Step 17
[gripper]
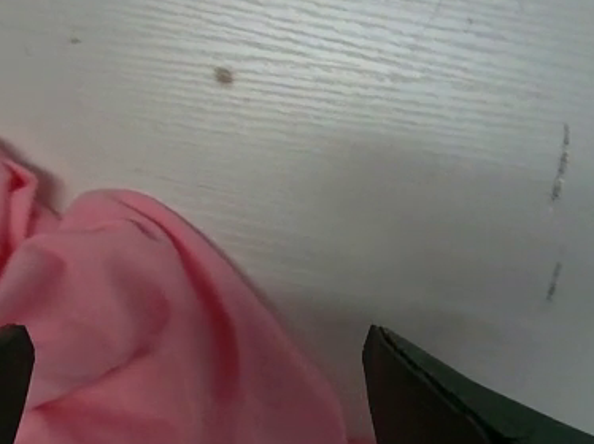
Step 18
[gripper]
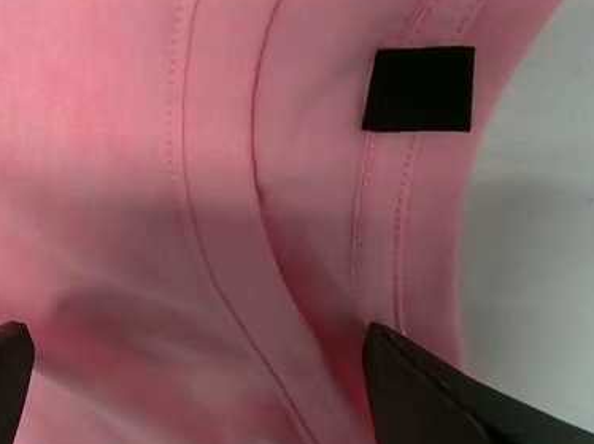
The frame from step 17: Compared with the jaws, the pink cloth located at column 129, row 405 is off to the left.
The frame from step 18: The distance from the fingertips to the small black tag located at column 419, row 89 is 7cm.
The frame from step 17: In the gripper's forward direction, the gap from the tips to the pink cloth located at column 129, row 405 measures 3cm.
